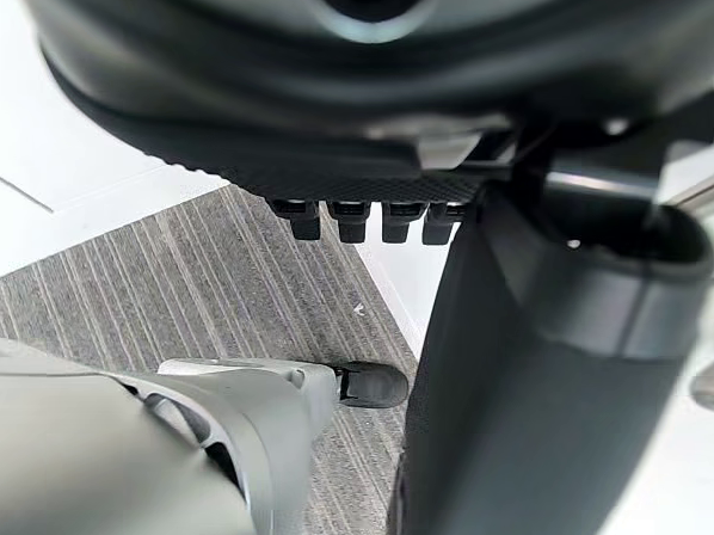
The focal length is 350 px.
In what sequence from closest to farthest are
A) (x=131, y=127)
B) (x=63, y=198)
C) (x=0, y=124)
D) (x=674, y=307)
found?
(x=674, y=307), (x=131, y=127), (x=0, y=124), (x=63, y=198)

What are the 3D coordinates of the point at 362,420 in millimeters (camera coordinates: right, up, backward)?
(9, -246, -565)

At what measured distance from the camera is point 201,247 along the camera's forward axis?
0.628 meters

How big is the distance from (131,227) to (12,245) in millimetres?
161

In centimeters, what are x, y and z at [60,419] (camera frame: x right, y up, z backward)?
(-7.2, -3.7, -8.8)

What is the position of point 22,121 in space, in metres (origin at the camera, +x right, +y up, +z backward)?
(-0.358, 0.156, -0.395)

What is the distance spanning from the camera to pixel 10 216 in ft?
1.667

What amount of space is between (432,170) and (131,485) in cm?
9.8

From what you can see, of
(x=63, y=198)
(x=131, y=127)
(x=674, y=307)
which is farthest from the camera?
(x=63, y=198)

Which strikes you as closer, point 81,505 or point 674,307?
point 674,307

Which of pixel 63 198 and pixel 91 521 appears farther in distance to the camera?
pixel 63 198

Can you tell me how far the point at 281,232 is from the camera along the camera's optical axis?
637mm

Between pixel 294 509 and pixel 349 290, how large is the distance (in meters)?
0.458

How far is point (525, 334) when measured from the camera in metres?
0.044

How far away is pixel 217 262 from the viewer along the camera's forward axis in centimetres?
62.2

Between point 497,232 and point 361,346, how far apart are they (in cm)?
55.7

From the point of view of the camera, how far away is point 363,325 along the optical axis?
0.599 metres

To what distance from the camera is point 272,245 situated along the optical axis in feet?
2.070

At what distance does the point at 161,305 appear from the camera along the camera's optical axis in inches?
23.66

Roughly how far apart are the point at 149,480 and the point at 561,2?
121mm

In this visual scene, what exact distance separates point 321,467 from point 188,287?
36.4cm

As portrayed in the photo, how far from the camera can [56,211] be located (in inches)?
21.34

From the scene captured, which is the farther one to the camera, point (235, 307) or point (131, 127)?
point (235, 307)
